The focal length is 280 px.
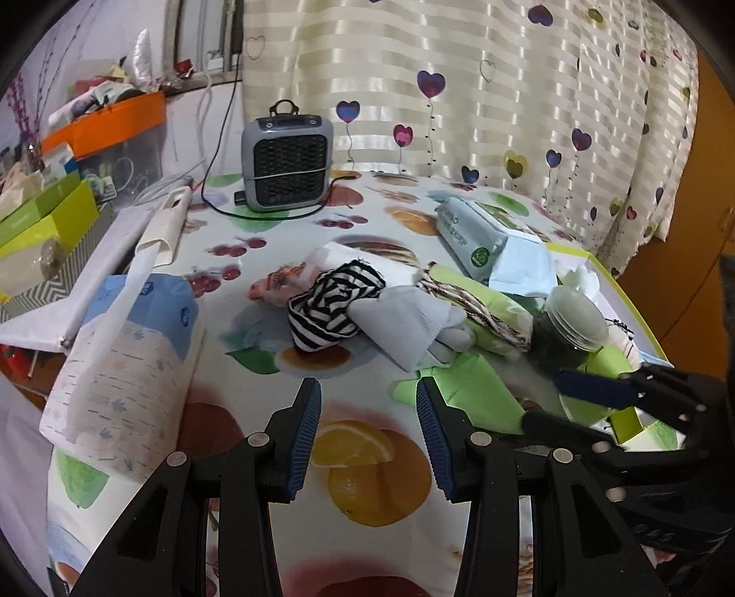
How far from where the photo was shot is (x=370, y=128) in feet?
1.554

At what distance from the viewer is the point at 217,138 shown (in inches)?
18.35

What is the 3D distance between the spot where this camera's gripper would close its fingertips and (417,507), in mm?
91

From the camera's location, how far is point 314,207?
0.382m

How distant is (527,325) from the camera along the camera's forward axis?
21.7cm

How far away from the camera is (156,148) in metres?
0.424

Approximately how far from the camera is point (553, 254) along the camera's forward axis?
34.8 cm

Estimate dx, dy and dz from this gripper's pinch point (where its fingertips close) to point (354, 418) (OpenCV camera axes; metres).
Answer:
(-0.008, 0.037, 0.051)

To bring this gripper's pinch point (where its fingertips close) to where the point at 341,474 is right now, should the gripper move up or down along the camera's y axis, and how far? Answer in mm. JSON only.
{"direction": "down", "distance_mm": 65}

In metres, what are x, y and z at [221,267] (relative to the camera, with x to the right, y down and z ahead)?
(-0.155, -0.047, 0.270)

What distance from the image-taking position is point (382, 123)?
47.3 cm

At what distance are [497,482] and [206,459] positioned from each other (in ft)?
0.282

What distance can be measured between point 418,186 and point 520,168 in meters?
0.329

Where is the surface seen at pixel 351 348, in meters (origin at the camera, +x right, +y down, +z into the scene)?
(-0.012, 0.029, 0.221)

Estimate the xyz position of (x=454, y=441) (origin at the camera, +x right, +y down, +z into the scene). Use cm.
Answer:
(2.7, 4.0, 7.8)

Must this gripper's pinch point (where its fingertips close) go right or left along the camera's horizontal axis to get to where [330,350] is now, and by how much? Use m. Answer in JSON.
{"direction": "left", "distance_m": 0.028}

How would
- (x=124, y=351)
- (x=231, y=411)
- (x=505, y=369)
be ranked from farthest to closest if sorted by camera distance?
(x=505, y=369) → (x=231, y=411) → (x=124, y=351)

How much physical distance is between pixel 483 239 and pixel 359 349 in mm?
178

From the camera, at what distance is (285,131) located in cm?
27.6

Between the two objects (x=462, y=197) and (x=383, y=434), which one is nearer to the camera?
(x=383, y=434)

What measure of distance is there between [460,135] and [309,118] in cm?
39.7

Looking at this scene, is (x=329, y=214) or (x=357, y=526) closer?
(x=357, y=526)

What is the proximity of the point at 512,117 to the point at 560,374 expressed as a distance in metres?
0.634

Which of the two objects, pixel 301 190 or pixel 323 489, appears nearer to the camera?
pixel 323 489

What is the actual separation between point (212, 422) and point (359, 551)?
0.415ft

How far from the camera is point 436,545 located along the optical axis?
124mm

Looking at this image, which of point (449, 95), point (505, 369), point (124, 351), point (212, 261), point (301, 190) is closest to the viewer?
point (124, 351)
